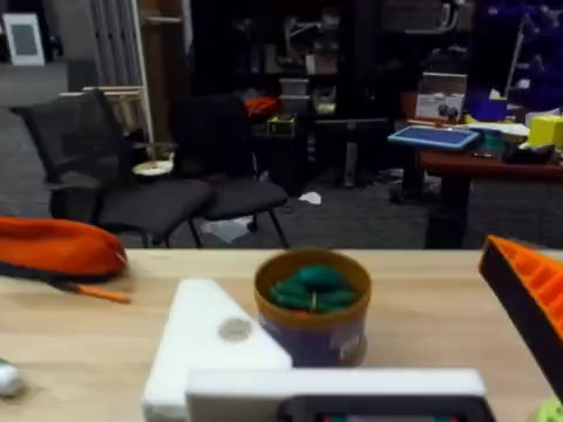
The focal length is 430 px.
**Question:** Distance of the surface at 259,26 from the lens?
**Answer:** about 387.3 cm

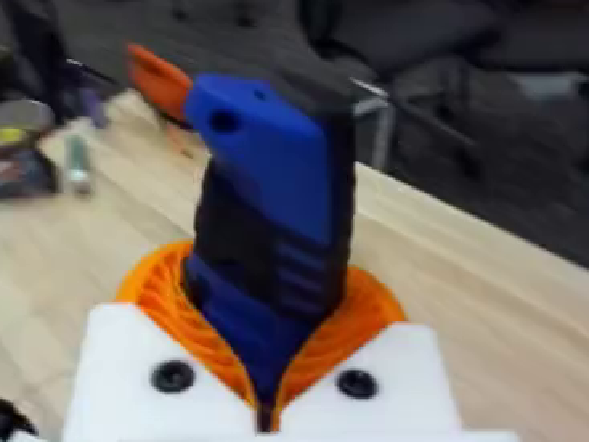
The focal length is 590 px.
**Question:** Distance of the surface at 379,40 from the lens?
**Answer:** about 192.4 cm

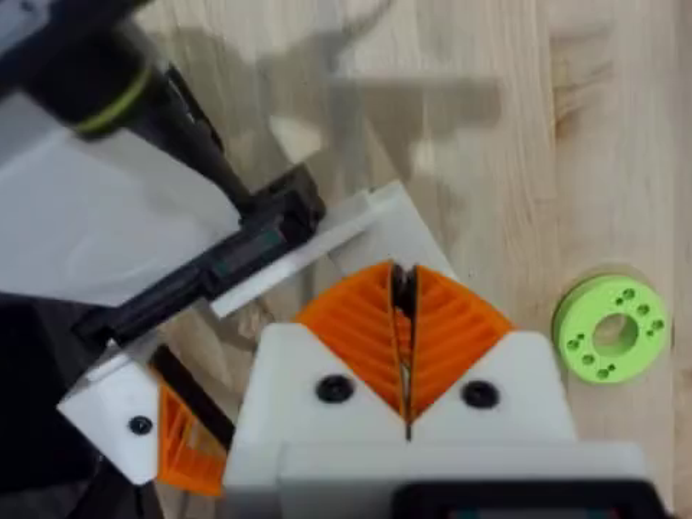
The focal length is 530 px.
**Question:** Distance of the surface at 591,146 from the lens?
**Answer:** about 37.4 cm

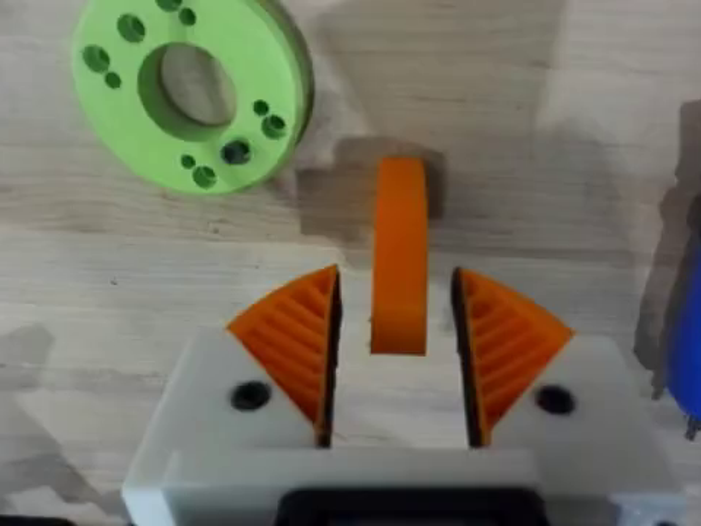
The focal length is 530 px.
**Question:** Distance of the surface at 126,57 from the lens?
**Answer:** about 20.6 cm

